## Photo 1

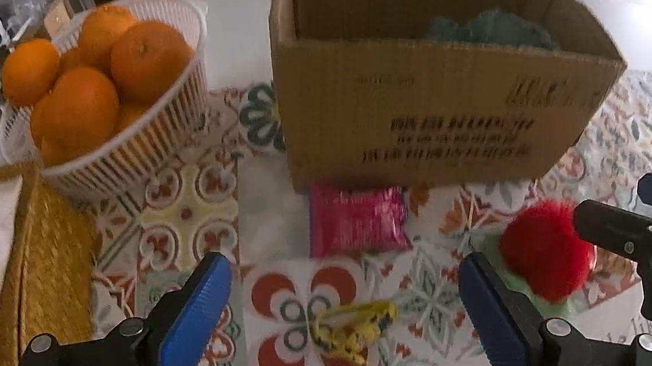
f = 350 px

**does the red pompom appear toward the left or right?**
Right

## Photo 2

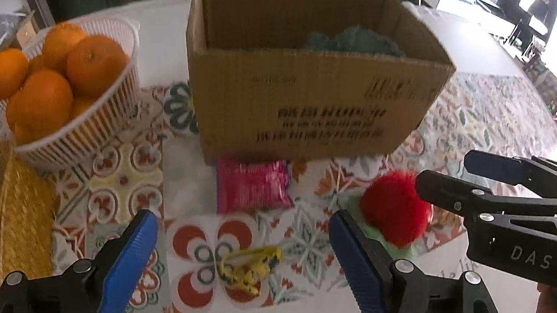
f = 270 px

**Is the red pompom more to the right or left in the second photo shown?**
Right

